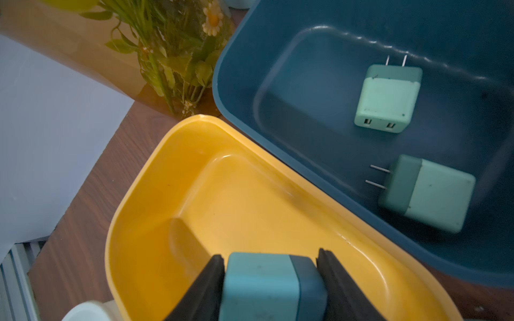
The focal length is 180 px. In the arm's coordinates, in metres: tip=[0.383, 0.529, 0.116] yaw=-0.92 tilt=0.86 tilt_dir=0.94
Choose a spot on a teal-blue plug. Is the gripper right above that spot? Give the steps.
Teal-blue plug: at (261, 283)
Where the gripper would land: (266, 264)
Error right in the image ≈ 0.007 m (measured parallel to the ground, though from here the point appears left of the landing spot)
Error up in the image ≈ -0.002 m
Image right, in the arm's axes = (cos(yaw), sin(yaw)) = (cos(-0.92), sin(-0.92)) = (0.606, -0.796)
Image up, in the arm's axes = (-sin(yaw), cos(yaw)) = (0.796, 0.606)
Move = error right · image right + error up · image up = 0.007 · (0.606, -0.796) + (-0.002) · (0.796, 0.606) = (0.003, -0.007) m
New position = tip + move = (0.383, 0.529) + (0.003, -0.007) = (0.386, 0.522) m
Length of the move = √(0.003² + (-0.007)²) = 0.008 m
Lined up (within 0.02 m)? 0.008 < 0.02, so yes
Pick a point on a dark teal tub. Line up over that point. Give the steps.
Dark teal tub: at (306, 83)
Where the gripper would land: (266, 264)
Error right in the image ≈ 0.025 m
Error up in the image ≈ 0.175 m
Image right, in the arm's axes = (cos(yaw), sin(yaw)) = (cos(-0.92), sin(-0.92)) = (0.606, -0.796)
Image up, in the arm's axes = (-sin(yaw), cos(yaw)) = (0.796, 0.606)
Move = error right · image right + error up · image up = 0.025 · (0.606, -0.796) + 0.175 · (0.796, 0.606) = (0.154, 0.086) m
New position = tip + move = (0.383, 0.529) + (0.154, 0.086) = (0.537, 0.615) m
Length of the move = √(0.154² + 0.086²) = 0.176 m
Already lined up (within 0.02 m)? 0.176 ≥ 0.02, so no
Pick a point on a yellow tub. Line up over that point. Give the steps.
Yellow tub: at (236, 178)
Where the gripper would land: (266, 264)
Error right in the image ≈ -0.064 m
Error up in the image ≈ 0.070 m
Image right, in the arm's axes = (cos(yaw), sin(yaw)) = (cos(-0.92), sin(-0.92)) = (0.606, -0.796)
Image up, in the arm's axes = (-sin(yaw), cos(yaw)) = (0.796, 0.606)
Move = error right · image right + error up · image up = -0.064 · (0.606, -0.796) + 0.070 · (0.796, 0.606) = (0.017, 0.093) m
New position = tip + move = (0.383, 0.529) + (0.017, 0.093) = (0.400, 0.622) m
Length of the move = √(0.017² + 0.093²) = 0.095 m
Already lined up (within 0.02 m)? 0.095 ≥ 0.02, so no
